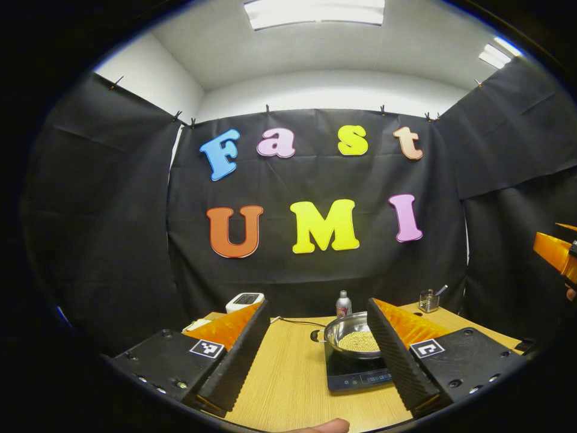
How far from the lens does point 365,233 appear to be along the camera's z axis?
91.6cm

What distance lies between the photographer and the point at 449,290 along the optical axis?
72.4 centimetres

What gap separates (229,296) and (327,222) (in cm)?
67.7

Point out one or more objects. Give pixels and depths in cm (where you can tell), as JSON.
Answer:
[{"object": "white box", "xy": [244, 301], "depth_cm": 66.5}, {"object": "black induction cooktop", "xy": [354, 373]}, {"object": "small bottle", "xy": [343, 304], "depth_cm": 61.0}, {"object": "wooden worktop", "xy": [288, 385]}, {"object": "glass jar", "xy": [428, 300]}, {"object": "shiny pot", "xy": [353, 336], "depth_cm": 40.9}]

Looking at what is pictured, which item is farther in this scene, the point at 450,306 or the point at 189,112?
the point at 189,112

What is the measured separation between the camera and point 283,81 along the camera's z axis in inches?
61.79

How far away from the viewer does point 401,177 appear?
940 millimetres

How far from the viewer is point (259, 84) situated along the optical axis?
160.8cm

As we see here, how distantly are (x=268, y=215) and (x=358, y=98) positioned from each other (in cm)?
147.0

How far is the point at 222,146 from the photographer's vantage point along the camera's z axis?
112.1 cm

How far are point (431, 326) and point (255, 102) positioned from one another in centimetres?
202.2

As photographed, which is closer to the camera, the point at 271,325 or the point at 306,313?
the point at 271,325

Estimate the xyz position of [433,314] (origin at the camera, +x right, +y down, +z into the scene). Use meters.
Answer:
(0.551, 0.449, 0.503)

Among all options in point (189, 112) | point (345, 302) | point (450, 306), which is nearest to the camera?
point (345, 302)

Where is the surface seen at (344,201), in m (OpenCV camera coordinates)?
(0.293, -0.090, 0.986)

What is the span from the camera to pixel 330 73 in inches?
60.59

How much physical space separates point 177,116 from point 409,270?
1.91 meters

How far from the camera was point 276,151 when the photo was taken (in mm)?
1087
